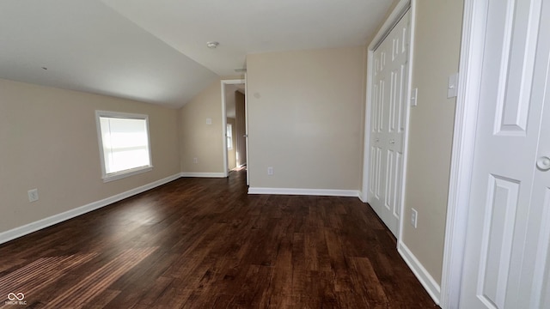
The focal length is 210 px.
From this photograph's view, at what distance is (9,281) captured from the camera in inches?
57.6

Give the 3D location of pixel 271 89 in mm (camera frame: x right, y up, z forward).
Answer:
(-46, 991, 3230)

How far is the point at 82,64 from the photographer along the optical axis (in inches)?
90.5

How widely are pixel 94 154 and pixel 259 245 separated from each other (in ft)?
8.70

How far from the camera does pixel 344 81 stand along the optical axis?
10.1 feet

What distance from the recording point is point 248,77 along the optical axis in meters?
3.22

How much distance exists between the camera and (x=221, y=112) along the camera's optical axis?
454 centimetres

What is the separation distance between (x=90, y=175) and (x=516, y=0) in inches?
160

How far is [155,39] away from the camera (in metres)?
2.58

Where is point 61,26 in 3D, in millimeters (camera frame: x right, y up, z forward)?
(-1838, 1106, 1820)

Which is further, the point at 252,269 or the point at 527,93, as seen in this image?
the point at 252,269

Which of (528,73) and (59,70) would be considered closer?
(528,73)

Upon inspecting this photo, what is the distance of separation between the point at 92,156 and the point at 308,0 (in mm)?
3246

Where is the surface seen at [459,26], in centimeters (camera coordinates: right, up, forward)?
(95, 66, 109)

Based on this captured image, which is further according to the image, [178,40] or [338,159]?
[338,159]

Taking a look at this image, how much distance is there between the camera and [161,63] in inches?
118

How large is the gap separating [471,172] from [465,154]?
0.31ft

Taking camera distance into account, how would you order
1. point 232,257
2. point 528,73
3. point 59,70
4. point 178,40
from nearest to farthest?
point 528,73 < point 232,257 < point 59,70 < point 178,40

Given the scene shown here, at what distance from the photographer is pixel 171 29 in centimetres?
238

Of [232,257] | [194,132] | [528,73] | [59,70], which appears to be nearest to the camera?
[528,73]

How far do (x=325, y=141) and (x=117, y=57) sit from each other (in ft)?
9.43

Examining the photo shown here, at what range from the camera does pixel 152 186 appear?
396cm

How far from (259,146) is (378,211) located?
189 centimetres
